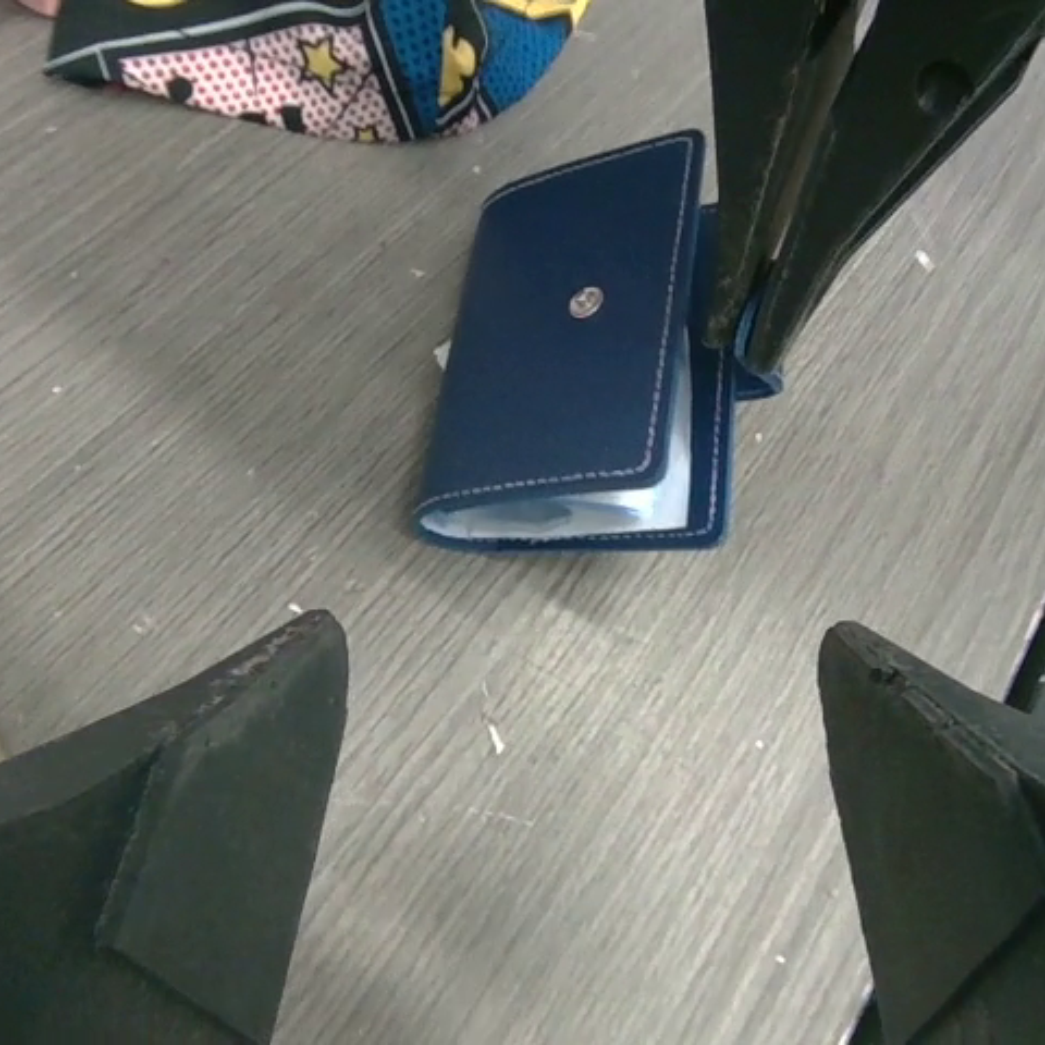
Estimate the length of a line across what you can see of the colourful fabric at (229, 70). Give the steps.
Actual size ≈ 14.5 cm
Edges: (46, 70), (545, 70)
Apparent size = 545 − 46 = 499 px
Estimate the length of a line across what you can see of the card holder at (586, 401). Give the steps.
Actual size ≈ 10.5 cm
Edges: (574, 549), (654, 141)
Apparent size = √((654 − 574)² + (549 − 141)²) = 416 px
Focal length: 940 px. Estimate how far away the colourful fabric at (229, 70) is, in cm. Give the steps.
Distance from the camera = focal length × actual size / apparent size = 940 × 14.5 / 499 = 27.3 cm
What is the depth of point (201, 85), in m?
0.261
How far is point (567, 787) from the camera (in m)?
0.231
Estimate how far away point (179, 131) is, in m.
0.261
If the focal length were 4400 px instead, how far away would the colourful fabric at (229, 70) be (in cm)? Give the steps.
Distance from the camera = focal length × actual size / apparent size = 4400 × 14.5 / 499 = 127.9 cm
